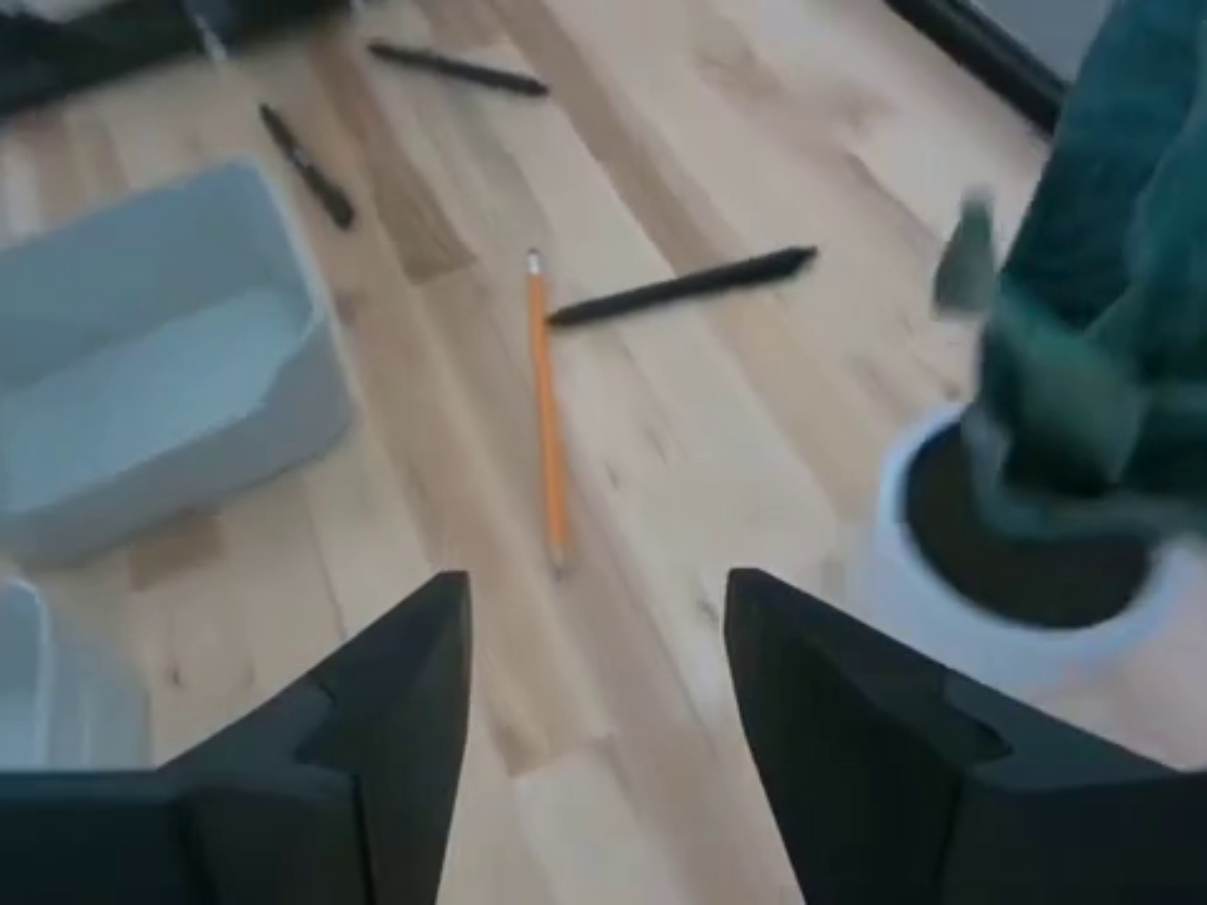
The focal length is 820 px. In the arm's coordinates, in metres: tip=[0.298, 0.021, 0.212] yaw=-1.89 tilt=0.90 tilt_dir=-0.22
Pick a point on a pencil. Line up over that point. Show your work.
Pencil: at (544, 416)
Going straight down, the gripper lands at: (625, 816)
Error right in the picture: about -0.030 m
Error up in the picture: about 0.181 m
Picture right, in the arm's axes = (cos(yaw), sin(yaw)) = (cos(-1.89), sin(-1.89)) = (-0.314, -0.949)
Picture up, in the arm's axes = (-sin(yaw), cos(yaw)) = (0.949, -0.314)
Move = error right * picture right + error up * picture up = -0.030 * (-0.314, -0.949) + 0.181 * (0.949, -0.314) = (0.181, -0.028) m
Target = tip + move = (0.298, 0.021) + (0.181, -0.028) = (0.479, -0.007) m
Length of the move = sqrt(0.181^2 + (-0.028)^2) = 0.183 m
Lined up to begin with (within 0.02 m)? 0.183 >= 0.02, so no
